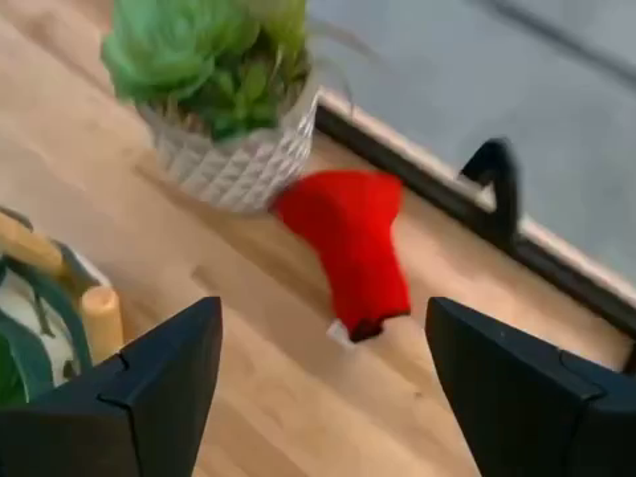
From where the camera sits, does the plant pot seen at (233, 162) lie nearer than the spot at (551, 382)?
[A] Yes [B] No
[B]

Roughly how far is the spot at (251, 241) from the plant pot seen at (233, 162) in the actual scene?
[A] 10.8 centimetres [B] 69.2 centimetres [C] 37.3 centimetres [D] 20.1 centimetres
[A]

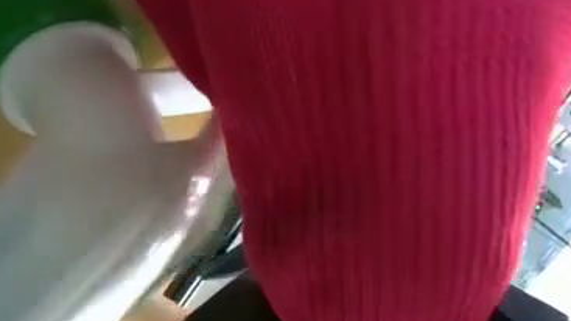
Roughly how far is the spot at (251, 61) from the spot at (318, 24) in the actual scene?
1.0 centimetres.

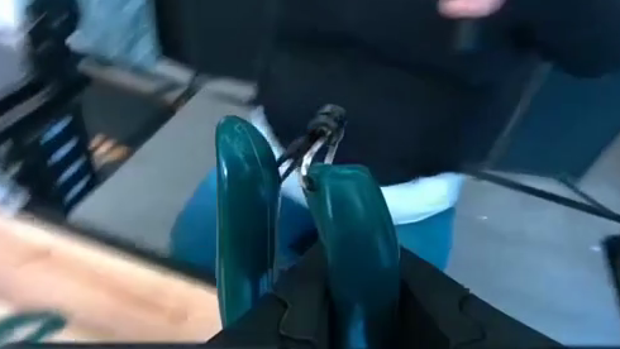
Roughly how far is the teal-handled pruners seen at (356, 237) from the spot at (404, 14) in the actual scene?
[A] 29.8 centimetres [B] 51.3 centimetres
[B]

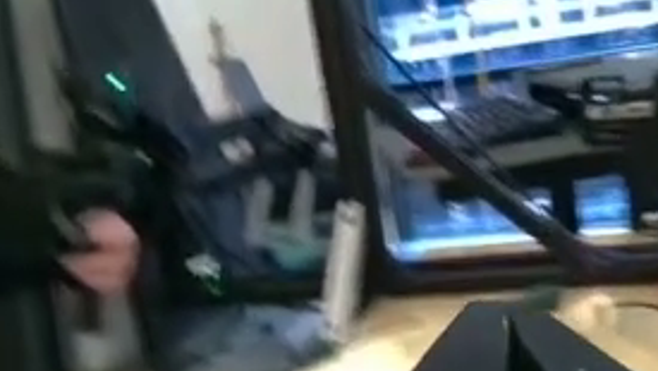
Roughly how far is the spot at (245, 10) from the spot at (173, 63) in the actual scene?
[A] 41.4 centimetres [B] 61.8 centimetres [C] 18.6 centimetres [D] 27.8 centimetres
[B]

